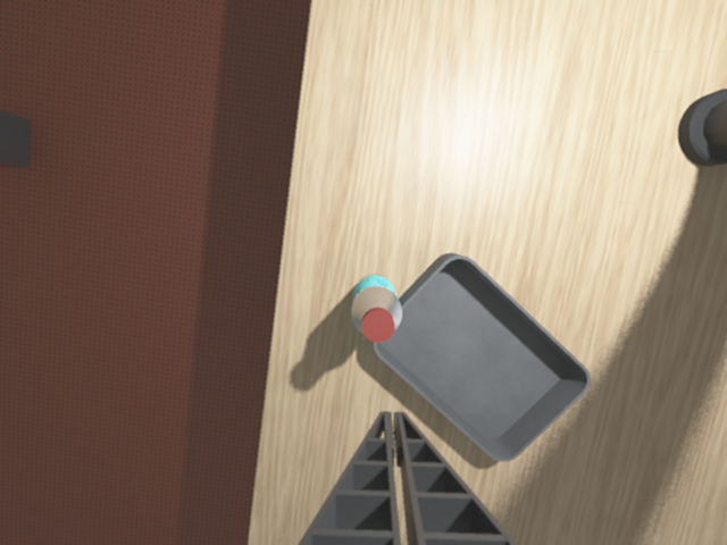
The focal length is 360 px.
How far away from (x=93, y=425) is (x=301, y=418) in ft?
4.547

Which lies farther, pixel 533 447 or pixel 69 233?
pixel 69 233

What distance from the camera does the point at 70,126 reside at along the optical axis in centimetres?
126.4

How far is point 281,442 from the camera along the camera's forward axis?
1.684ft

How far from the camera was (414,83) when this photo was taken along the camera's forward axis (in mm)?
450

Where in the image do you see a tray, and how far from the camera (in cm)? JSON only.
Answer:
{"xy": [482, 358], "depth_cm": 49.2}

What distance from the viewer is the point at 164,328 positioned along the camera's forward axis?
135.6 centimetres

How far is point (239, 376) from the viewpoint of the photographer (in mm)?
1378

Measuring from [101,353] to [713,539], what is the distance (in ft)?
5.728

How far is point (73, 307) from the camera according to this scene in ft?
4.420

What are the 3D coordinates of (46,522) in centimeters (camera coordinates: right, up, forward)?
(-130.4, -102.9, 146.3)

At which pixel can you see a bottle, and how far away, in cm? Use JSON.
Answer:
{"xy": [376, 301], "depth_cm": 34.7}

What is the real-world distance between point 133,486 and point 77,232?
3.378ft

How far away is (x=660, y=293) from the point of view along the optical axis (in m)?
0.482

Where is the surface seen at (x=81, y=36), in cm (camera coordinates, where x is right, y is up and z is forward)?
(-97.2, 81.2, 122.6)

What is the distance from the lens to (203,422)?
1.403 meters

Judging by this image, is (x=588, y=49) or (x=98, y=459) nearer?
(x=588, y=49)

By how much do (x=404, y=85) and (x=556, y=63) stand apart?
0.191 meters

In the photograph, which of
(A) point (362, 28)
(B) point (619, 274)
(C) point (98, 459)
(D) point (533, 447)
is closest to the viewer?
(A) point (362, 28)
